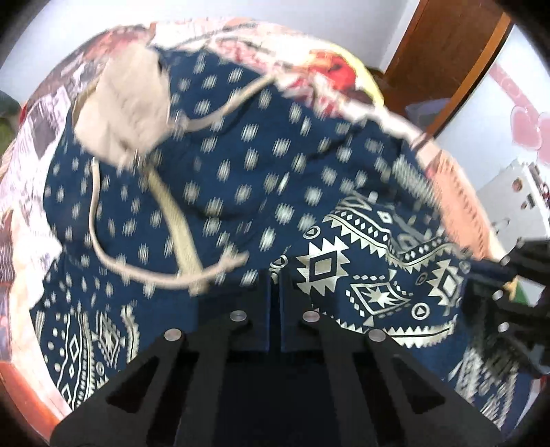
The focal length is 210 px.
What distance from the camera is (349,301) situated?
13.0cm

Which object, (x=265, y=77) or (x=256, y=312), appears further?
(x=265, y=77)

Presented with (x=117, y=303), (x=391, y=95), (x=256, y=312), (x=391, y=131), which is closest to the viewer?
(x=256, y=312)

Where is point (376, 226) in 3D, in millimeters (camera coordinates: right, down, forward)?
(76, 4, 148)

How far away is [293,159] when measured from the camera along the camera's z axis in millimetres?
159

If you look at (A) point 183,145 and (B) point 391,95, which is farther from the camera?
(B) point 391,95

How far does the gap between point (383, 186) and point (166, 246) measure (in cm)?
18.3

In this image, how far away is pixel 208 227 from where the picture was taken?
0.480 feet

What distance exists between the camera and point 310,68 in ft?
0.859

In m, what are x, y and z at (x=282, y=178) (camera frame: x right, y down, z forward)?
(0.005, -0.032, 0.159)

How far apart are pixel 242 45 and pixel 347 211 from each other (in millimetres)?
306

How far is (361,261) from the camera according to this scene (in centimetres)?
13.9

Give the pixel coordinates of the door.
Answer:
(443, 58)

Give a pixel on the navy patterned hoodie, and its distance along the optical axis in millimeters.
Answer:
(220,179), 147 millimeters

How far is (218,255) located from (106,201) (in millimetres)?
110

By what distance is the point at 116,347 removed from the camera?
0.379 feet

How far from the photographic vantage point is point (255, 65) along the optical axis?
19.9cm

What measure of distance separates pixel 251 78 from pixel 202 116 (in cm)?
5.5

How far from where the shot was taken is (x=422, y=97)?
4.108ft
